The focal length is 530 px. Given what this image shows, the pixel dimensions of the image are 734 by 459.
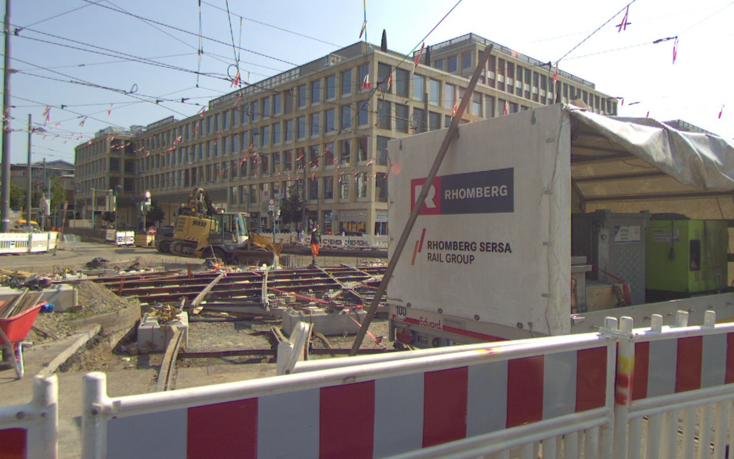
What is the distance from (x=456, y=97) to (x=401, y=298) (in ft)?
6.50

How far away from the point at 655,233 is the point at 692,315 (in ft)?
3.21

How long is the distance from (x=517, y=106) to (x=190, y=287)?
11.2 metres

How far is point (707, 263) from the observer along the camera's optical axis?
600 centimetres

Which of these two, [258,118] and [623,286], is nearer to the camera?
[623,286]

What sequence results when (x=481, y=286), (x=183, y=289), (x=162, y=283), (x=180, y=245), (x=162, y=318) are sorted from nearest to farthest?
1. (x=481, y=286)
2. (x=162, y=318)
3. (x=183, y=289)
4. (x=162, y=283)
5. (x=180, y=245)

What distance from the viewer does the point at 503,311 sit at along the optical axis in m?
4.42

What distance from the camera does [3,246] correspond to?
24470 mm

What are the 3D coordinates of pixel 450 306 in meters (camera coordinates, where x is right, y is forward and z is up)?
(0.76, 4.90, -0.68)

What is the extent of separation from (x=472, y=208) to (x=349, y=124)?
53.2 metres

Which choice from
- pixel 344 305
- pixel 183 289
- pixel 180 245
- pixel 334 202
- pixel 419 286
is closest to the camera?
pixel 419 286

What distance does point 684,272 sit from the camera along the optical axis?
19.0 feet

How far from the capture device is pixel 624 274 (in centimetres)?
553

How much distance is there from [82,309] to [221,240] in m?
18.8

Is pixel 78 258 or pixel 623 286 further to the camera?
pixel 78 258

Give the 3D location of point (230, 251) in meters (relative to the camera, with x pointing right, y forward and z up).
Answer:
(-7.02, 26.54, -1.06)

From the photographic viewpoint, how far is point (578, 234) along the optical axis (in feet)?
17.9

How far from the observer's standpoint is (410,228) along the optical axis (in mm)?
5271

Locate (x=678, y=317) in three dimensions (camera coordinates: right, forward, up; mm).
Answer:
(2914, 5192, -795)

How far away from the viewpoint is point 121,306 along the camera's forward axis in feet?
29.1

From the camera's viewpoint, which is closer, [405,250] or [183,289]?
[405,250]

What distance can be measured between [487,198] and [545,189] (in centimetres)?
59

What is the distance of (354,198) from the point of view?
57.0 metres
